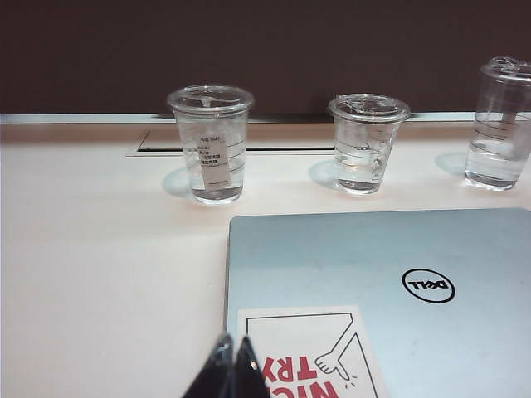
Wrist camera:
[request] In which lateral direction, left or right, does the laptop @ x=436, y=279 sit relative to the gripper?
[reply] I'd say right.
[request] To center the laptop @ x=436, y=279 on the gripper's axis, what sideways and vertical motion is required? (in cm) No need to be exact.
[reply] You'd move 14 cm to the right and 13 cm down.
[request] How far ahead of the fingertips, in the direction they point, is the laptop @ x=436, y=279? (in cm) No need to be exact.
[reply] Still 18 cm.
